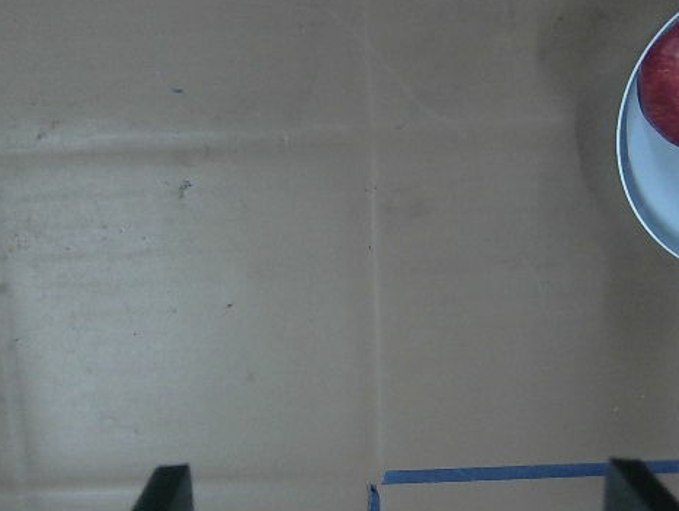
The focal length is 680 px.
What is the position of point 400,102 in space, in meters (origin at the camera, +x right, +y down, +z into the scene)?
(0.038, -0.096, 0.419)

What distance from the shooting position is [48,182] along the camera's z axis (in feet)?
1.413

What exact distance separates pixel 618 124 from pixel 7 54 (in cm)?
37.7

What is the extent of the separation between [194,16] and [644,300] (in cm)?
34.2

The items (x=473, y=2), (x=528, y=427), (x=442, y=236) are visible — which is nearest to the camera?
(x=473, y=2)

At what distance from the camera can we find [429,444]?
0.469m

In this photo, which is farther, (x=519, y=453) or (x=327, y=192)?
(x=519, y=453)

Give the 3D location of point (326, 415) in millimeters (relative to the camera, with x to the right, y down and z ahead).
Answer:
(-9, 109, 464)

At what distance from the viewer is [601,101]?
419 millimetres

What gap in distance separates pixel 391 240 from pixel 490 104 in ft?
0.348

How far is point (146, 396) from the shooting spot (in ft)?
1.513

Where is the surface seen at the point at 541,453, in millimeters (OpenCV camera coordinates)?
(140, 137, 470)

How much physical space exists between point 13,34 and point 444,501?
0.418 metres

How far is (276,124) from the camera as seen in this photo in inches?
16.64

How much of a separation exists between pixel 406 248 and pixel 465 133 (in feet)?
0.270

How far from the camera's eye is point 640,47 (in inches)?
16.20

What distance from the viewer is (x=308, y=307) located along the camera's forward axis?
44.8 centimetres

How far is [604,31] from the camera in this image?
410 mm

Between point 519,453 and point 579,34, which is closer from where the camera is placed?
point 579,34

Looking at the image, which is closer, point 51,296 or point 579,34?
point 579,34

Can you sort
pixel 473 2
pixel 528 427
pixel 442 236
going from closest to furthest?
pixel 473 2 → pixel 442 236 → pixel 528 427

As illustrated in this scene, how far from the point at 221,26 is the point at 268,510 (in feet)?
1.072

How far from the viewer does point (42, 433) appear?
1.531 feet
